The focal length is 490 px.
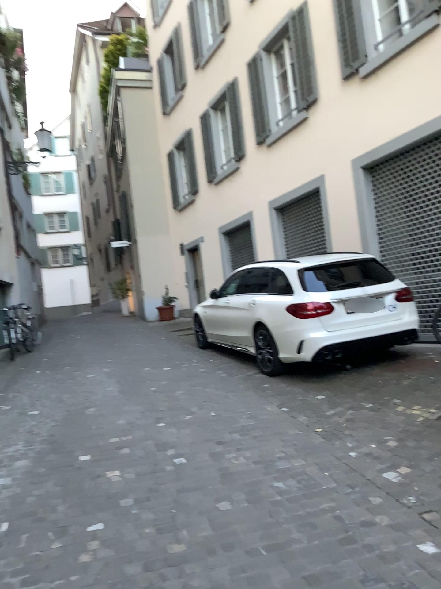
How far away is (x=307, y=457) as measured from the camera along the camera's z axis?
348cm

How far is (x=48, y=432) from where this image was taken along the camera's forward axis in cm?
446

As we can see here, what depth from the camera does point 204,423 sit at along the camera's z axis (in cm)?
441

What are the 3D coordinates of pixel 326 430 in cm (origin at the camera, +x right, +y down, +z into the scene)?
(87, 116, 399)

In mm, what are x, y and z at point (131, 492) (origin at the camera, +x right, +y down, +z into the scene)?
(-567, 1305, 3133)

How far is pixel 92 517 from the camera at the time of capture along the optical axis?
112 inches

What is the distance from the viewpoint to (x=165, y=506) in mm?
2920

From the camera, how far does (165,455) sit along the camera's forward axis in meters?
3.70

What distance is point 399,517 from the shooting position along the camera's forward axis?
2602mm

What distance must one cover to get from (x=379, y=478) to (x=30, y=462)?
256cm

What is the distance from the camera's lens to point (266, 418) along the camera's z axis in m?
4.41

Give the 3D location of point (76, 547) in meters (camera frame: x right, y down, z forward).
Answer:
(-0.75, 1.35, 2.56)

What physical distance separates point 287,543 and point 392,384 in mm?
2715

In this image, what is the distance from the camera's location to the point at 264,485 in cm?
309
